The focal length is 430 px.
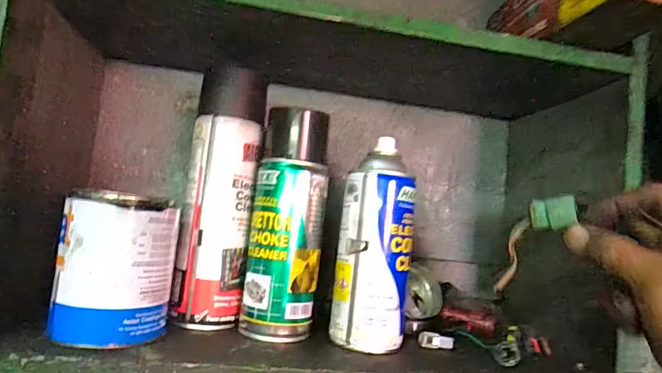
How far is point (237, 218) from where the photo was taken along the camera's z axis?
0.39 m

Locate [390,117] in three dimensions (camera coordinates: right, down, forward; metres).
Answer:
(0.073, -0.085, 0.530)

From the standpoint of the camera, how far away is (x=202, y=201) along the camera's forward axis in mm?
384

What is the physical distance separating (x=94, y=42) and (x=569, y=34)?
46.7cm

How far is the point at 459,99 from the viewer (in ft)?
1.71

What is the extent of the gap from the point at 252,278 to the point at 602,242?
26.3 cm

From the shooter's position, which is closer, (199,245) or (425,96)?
(199,245)

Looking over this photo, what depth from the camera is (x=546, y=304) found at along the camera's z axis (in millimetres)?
472

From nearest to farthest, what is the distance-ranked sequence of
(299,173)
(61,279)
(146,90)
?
(61,279) → (299,173) → (146,90)

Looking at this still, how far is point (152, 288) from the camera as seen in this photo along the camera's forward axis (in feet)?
1.07

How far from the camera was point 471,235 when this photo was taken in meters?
0.54

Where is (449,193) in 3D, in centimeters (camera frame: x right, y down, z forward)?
(14.8, 0.9, 53.9)

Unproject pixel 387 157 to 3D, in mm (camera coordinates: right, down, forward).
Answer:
(53, -27, 400)

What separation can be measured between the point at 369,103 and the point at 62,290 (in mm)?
372

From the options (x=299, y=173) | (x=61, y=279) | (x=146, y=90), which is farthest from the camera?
(x=146, y=90)

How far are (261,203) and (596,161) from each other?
0.31 m

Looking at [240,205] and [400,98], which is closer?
[240,205]

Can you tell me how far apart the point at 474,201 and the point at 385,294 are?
0.23 m

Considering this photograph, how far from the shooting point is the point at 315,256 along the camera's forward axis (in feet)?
1.25

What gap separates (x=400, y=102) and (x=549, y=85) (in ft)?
0.54

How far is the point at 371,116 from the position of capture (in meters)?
0.53

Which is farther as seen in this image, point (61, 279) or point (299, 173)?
point (299, 173)

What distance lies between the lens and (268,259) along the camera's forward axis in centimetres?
37.3
